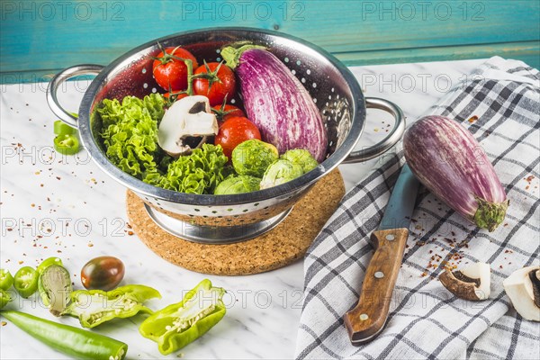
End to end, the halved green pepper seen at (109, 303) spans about 8cm.
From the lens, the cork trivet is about 87cm away.
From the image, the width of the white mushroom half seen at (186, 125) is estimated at 5cm.
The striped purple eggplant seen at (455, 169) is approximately 5cm in width.
